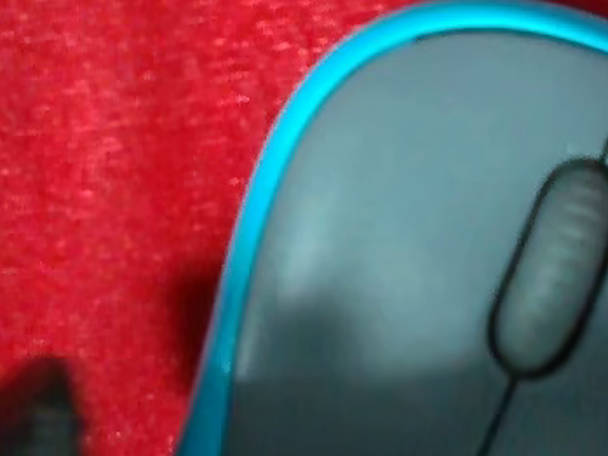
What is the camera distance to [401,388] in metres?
0.10

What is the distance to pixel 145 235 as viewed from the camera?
0.451ft

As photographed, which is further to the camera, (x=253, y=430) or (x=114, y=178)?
(x=114, y=178)

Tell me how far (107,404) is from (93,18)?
0.183 feet

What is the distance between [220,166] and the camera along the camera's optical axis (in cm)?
13.1

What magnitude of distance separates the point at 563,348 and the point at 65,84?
0.220ft

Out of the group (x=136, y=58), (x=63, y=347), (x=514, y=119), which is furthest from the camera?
(x=63, y=347)

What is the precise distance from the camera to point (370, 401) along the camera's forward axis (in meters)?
0.11

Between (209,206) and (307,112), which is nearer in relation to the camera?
(307,112)

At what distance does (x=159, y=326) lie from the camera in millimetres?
144

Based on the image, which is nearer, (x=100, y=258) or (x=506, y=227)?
(x=506, y=227)

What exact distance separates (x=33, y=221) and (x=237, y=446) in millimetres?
47

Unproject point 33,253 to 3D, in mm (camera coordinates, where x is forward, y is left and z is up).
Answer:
(142, 35, -3)

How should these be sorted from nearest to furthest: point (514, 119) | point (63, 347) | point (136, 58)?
point (514, 119) < point (136, 58) < point (63, 347)

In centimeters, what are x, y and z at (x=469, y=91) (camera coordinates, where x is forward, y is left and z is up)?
(9.9, -1.6, 1.3)

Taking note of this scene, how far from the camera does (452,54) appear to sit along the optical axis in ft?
0.32

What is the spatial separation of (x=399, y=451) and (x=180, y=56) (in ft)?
0.17

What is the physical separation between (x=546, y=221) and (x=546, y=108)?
0.035 ft

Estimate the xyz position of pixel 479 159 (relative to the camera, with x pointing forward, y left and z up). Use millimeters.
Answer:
(99, -17, 6)

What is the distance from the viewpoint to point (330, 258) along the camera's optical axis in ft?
0.34

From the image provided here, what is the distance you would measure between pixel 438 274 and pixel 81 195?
54mm

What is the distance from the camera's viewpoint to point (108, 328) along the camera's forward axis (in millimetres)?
146

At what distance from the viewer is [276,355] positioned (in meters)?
0.11
